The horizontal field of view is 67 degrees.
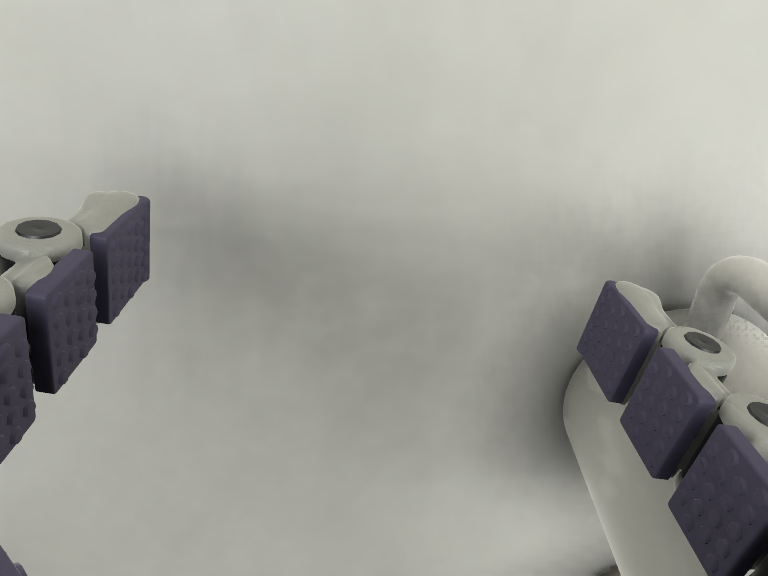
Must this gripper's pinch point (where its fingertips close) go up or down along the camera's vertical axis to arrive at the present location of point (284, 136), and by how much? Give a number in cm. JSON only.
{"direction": "up", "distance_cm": 4.3}

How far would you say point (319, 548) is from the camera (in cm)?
26.5

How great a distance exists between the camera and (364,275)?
19.6cm

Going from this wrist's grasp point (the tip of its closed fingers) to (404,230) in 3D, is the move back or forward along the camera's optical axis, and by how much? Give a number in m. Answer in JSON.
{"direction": "forward", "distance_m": 0.038}

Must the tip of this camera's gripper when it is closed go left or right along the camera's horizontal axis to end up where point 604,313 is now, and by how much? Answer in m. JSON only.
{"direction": "right", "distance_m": 0.058}

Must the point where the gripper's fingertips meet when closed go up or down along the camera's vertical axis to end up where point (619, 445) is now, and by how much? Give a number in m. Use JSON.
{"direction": "down", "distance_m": 0.050}

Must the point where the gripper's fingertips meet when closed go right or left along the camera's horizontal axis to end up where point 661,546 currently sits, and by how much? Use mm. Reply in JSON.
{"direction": "right", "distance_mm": 72}

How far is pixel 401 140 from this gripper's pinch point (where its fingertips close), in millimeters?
49

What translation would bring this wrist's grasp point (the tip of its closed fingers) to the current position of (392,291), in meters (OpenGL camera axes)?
(0.004, -0.004, -0.049)

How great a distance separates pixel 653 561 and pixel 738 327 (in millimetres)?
86

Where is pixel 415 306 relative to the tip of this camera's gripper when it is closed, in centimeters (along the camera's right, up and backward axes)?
(1.2, -0.9, -5.3)

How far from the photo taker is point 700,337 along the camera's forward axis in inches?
5.08

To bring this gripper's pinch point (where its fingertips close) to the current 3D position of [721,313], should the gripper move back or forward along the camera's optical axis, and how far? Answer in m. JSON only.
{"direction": "forward", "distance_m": 0.021}

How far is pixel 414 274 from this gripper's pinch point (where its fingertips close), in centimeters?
4.8

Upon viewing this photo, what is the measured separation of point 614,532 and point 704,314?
70mm

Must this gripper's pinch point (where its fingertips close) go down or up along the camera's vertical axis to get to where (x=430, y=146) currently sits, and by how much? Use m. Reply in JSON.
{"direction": "up", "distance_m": 0.040}

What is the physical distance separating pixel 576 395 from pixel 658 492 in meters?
0.056

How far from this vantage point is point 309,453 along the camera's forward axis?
236 mm

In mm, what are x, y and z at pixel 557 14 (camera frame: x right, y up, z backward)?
(47, 75, -157)

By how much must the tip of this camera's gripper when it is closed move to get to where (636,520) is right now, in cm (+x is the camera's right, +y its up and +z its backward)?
(7.1, -6.7, -0.9)
